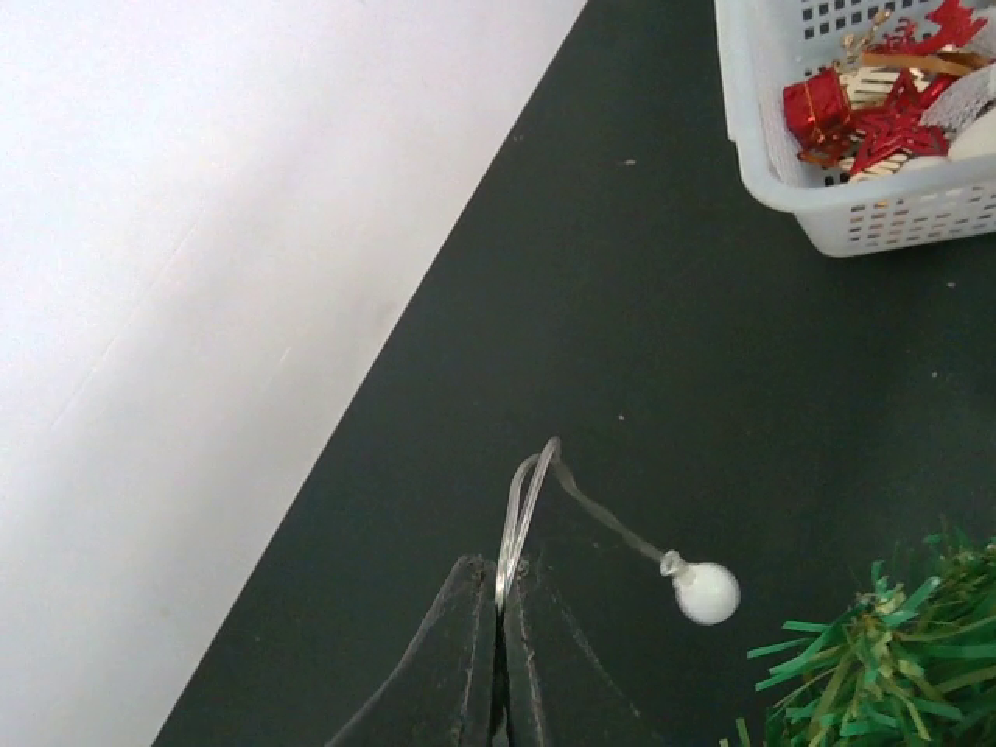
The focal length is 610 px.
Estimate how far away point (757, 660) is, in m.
0.315
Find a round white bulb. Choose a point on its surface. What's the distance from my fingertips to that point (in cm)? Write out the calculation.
Where the fingertips would meet: at (504, 588), depth: about 9.6 cm
Round white bulb: at (707, 590), depth: about 33.1 cm
Forward = object depth - fingertip depth = 33.1 - 9.6 = 23.5 cm
Right of the fingertips: about 11.2 cm
Down from the fingertips: about 8.3 cm
Distance = sqrt(forward^2 + right^2 + down^2) = sqrt(23.5^2 + 11.2^2 + 8.3^2) = 27.3 cm
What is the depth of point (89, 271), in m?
0.345
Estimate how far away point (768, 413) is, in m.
0.367
